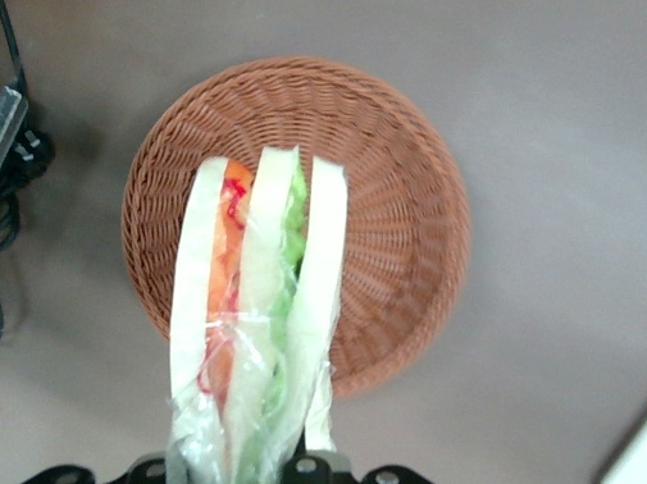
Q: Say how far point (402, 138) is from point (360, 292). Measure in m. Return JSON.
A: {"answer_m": 0.144}
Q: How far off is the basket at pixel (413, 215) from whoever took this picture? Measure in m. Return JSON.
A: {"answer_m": 0.450}
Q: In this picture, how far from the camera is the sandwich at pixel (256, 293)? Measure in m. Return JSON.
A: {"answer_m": 0.133}
